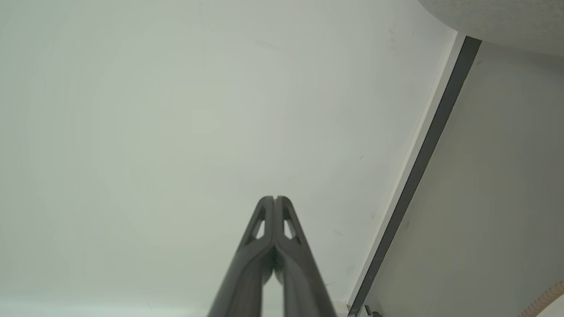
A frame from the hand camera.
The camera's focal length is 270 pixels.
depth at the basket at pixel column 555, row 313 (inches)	12
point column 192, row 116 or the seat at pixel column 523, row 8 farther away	point column 192, row 116
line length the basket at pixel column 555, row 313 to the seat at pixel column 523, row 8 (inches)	14
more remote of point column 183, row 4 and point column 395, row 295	point column 395, row 295
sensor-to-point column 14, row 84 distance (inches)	22
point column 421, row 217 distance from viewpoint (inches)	30
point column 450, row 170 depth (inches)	26
